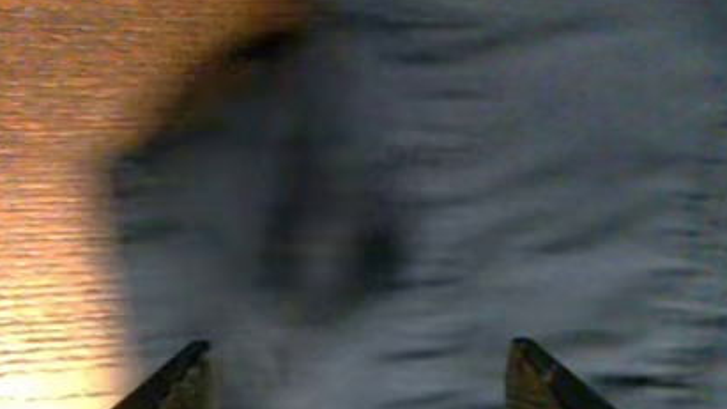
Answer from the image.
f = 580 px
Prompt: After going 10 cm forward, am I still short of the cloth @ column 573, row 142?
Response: no

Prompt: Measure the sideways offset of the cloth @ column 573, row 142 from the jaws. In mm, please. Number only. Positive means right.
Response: 53

